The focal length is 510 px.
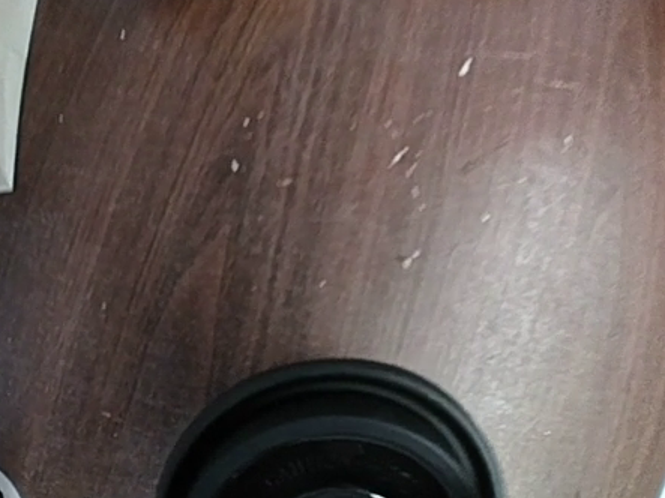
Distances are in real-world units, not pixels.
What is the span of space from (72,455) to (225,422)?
0.159 meters

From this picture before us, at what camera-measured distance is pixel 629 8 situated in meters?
0.251

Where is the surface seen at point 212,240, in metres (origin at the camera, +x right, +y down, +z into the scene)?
(-0.054, -0.004, 0.225)

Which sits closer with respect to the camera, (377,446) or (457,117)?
(377,446)

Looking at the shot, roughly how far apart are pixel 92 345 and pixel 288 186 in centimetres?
12.0

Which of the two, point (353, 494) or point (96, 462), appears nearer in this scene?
point (353, 494)

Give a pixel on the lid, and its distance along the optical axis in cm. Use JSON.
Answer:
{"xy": [329, 485], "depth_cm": 9.8}

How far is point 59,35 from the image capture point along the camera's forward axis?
0.231 meters

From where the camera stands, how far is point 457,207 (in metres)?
0.232

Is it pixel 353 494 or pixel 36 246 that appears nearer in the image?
pixel 353 494

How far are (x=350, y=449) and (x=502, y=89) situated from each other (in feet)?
0.667

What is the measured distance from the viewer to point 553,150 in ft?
0.779

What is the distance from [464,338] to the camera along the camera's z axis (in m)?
0.226

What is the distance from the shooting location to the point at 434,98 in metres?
0.237

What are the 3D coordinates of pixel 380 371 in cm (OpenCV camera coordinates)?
(1.1, 2.8, 11.3)

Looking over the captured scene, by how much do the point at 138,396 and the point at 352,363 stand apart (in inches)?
5.68

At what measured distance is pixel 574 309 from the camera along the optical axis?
0.230 m

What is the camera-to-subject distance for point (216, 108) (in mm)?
231
